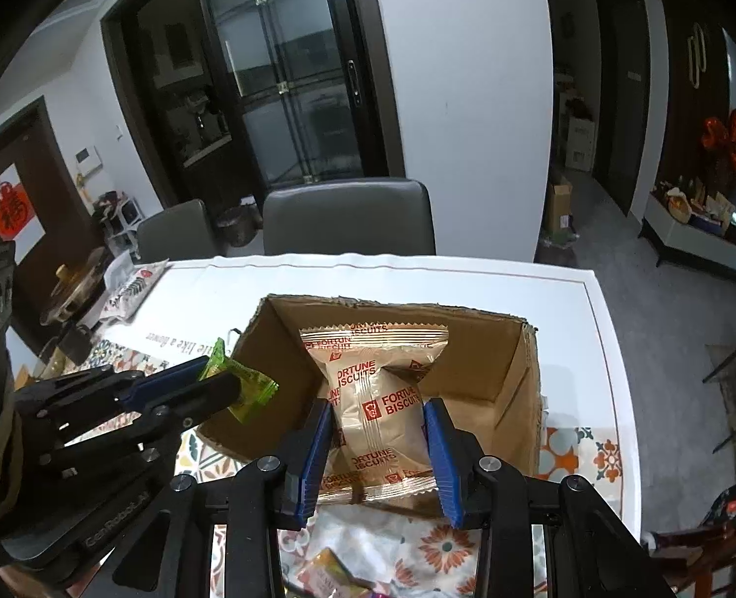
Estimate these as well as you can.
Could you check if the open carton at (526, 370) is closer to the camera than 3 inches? No.
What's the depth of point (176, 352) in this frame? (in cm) Depth: 47.1 centimeters.
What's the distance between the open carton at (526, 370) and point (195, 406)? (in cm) Estimated: 20.6 centimeters.
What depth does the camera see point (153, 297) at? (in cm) About 63.1 centimeters from the camera.
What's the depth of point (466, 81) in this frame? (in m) I'd estimate 0.841 meters.
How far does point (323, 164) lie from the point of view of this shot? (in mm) Around 1368 millimeters.
